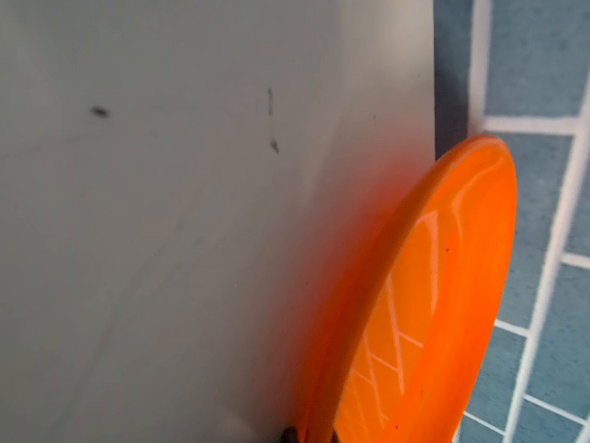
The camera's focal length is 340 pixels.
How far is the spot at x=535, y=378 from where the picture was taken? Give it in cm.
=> 21.1 cm
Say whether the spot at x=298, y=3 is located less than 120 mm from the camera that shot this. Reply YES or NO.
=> YES
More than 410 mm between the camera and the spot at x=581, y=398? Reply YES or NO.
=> NO
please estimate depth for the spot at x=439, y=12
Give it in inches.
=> 5.6 in
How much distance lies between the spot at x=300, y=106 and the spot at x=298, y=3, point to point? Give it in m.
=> 0.018 m
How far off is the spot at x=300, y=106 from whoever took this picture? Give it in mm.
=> 76 mm
